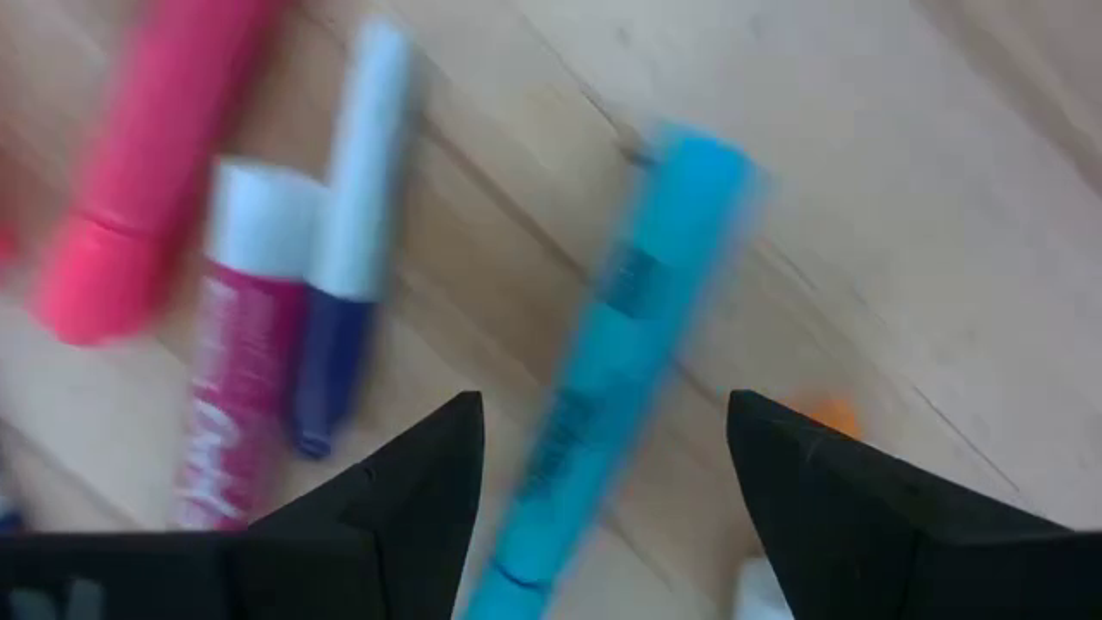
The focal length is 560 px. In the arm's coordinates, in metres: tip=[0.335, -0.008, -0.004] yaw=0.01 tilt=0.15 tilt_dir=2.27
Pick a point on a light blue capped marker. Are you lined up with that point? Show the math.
Light blue capped marker: pixel (622, 345)
Where the gripper would land: (606, 407)
Error right in the image ≈ 0.002 m
Error up in the image ≈ 0.014 m
Image right, in the arm's axes = (cos(yaw), sin(yaw)) = (cos(0.01), sin(0.01)) = (1.000, 0.010)
Image up, in the arm's axes = (-sin(yaw), cos(yaw)) = (-0.010, 1.000)
Move = error right × image right + error up × image up = 0.002 × (1.000, 0.010) + 0.014 × (-0.010, 1.000) = (0.002, 0.014) m
Goal = tip + move = (0.335, -0.008) + (0.002, 0.014) = (0.337, 0.006) m
Length of the move = √(0.002² + 0.014²) = 0.014 m
Lined up (within 0.02 m)? 0.014 < 0.02, so yes
